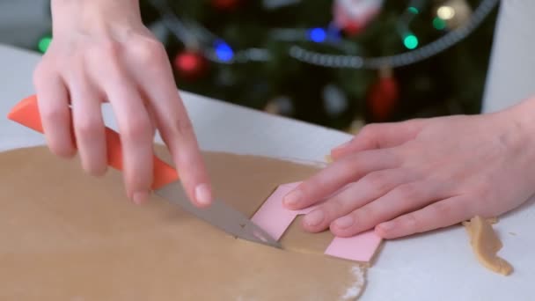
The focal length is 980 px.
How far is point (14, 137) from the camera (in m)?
0.711
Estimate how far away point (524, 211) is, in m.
0.655
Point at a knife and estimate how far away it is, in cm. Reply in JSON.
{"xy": [161, 182], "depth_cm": 59.0}
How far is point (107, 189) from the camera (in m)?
0.656
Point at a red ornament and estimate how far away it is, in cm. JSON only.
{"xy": [383, 97], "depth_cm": 113.2}
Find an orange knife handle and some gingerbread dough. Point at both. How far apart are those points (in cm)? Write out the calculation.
Orange knife handle: pixel (112, 141), depth: about 57.9 cm
Gingerbread dough: pixel (487, 245), depth: about 61.7 cm
Difference in the image plane: about 23.9 cm
Depth difference = 61.7 - 57.9 = 3.8 cm
Distance = sqrt(difference in the image plane^2 + depth difference^2) = sqrt(23.9^2 + 3.8^2) = 24.2 cm
